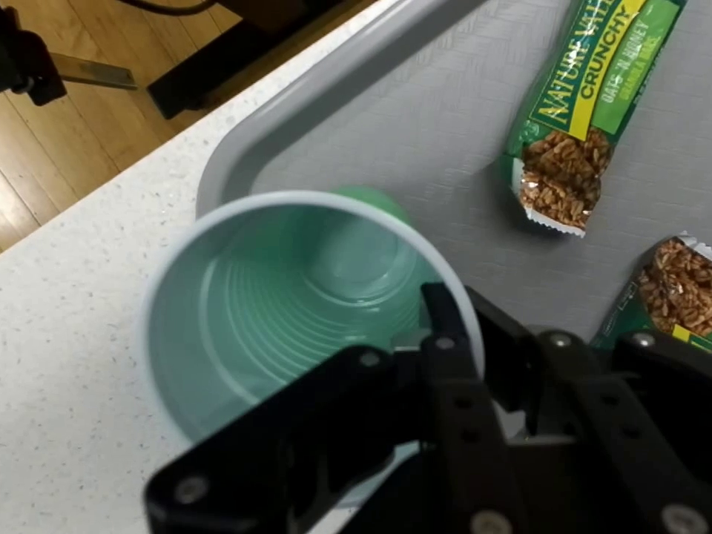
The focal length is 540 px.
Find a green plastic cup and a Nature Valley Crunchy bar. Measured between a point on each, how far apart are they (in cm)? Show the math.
Green plastic cup: pixel (289, 280), depth: about 23.0 cm
Nature Valley Crunchy bar: pixel (573, 116), depth: about 21.8 cm
Gap in the image plane: about 13.4 cm
Depth gap = 23.0 - 21.8 = 1.2 cm
Straight-line distance = sqrt(gap in the image plane^2 + depth gap^2) = sqrt(13.4^2 + 1.2^2) = 13.5 cm
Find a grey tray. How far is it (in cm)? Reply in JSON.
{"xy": [389, 121], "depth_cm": 25.2}
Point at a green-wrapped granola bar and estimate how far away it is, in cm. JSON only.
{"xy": [685, 291], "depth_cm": 23.9}
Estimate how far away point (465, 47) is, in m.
0.24
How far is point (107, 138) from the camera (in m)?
1.15
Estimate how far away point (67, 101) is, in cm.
113.8
